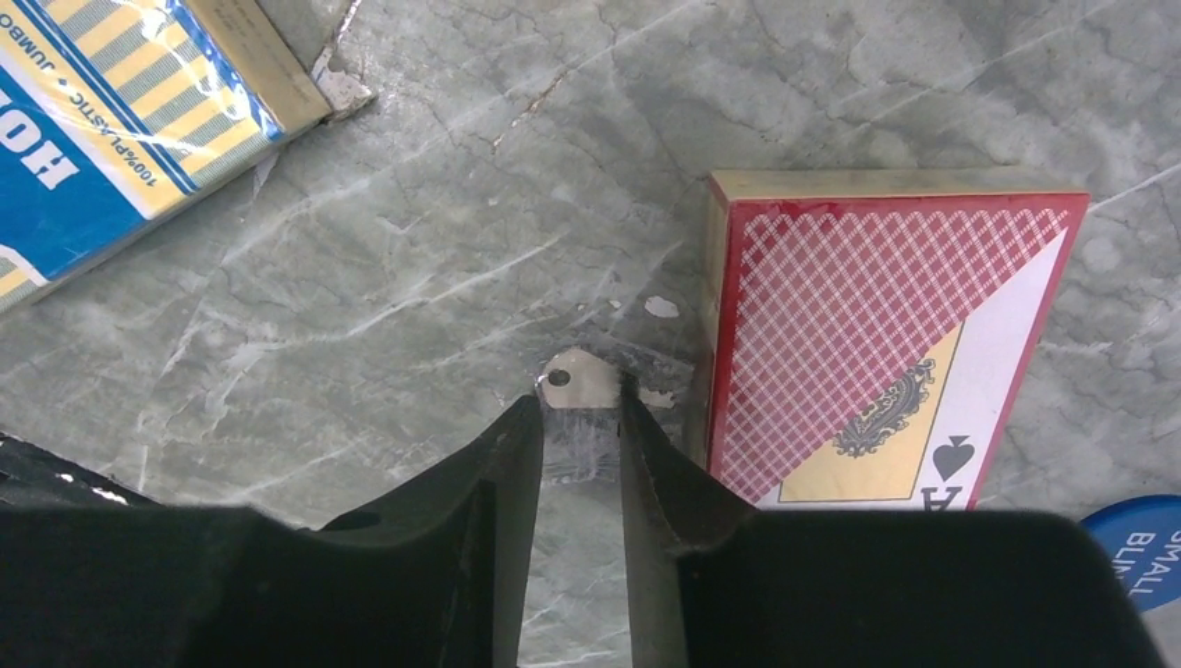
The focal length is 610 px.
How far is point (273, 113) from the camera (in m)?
0.101
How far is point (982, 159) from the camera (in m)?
0.123
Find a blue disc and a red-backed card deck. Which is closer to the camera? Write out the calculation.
Blue disc: at (1134, 528), depth ≈ 17.1 cm
Red-backed card deck: at (883, 272), depth ≈ 11.2 cm
Depths: 11.2 < 17.1
Answer: red-backed card deck
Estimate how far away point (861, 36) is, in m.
0.112
